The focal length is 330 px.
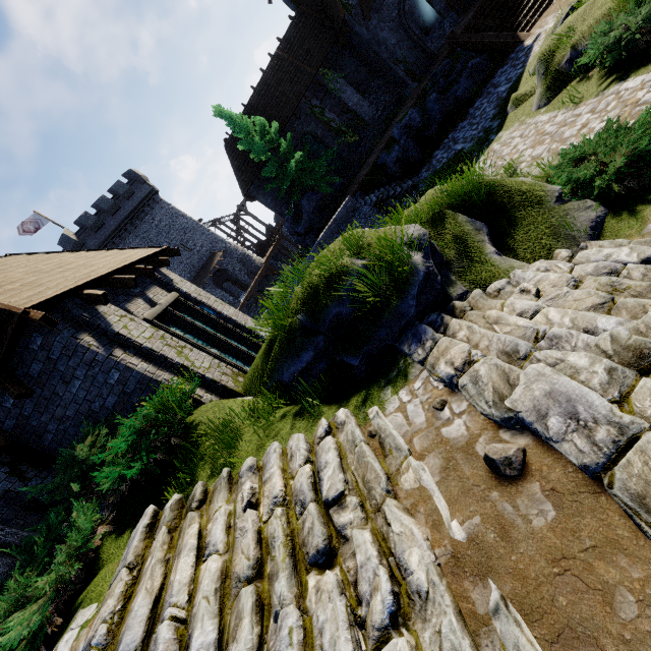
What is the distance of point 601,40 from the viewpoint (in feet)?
25.3

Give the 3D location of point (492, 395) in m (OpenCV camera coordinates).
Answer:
(1.57, 0.65, 3.06)

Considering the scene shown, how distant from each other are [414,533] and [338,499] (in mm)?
870

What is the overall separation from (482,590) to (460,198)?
21.7 ft

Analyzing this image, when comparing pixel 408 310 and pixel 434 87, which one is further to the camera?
pixel 434 87

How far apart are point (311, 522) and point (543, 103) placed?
1310 cm

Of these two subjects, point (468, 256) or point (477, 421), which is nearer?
point (477, 421)

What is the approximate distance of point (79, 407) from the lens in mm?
6934

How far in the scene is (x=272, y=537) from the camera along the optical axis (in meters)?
3.15

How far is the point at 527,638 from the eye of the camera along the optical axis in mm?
1845

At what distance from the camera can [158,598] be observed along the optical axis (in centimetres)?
323

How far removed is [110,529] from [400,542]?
15.2ft

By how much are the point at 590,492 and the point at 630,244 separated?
395 centimetres

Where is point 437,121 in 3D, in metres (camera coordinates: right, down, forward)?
(6.05, -10.98, 17.53)

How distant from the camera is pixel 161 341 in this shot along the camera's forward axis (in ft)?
25.2

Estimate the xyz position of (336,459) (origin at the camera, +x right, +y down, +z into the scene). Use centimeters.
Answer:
(12, 152, 371)

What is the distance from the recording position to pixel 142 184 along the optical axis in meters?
35.8

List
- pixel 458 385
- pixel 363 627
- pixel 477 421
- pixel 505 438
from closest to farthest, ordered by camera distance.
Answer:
pixel 363 627 → pixel 505 438 → pixel 477 421 → pixel 458 385

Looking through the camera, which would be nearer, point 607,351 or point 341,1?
point 607,351

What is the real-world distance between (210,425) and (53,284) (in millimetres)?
4926

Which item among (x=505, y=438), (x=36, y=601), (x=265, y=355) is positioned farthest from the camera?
(x=265, y=355)

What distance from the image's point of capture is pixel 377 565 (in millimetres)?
2527

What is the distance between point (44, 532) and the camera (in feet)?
16.7
